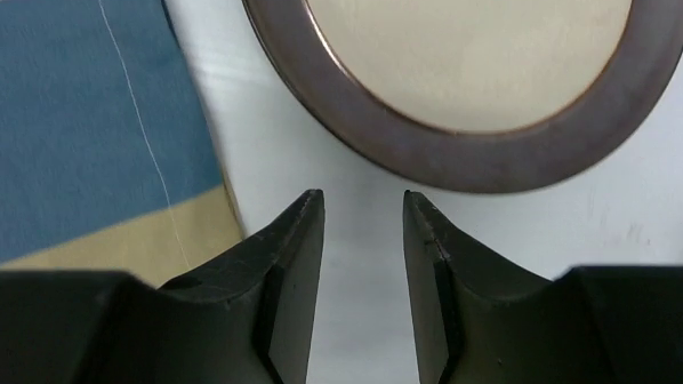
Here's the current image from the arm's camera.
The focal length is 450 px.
Along the gripper's forward direction, how far do the fingertips have left to the blue cloth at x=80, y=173?
1) 0.189 meters
2) 0.049 meters
3) 0.025 meters
4) 0.096 meters
3
Which way, and how far, should the hand shift sideways to be centered on the metal-rimmed plate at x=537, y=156?
1) 0.080 meters left
2) 0.080 meters right
2
What advance is still needed to bring the fingertips level with the metal-rimmed plate?
1) 0.047 meters
2) 0.028 meters
3) 0.016 meters
1
Left or right: which way must the jaws travel to line up with the blue cloth?
1) right
2) left
2
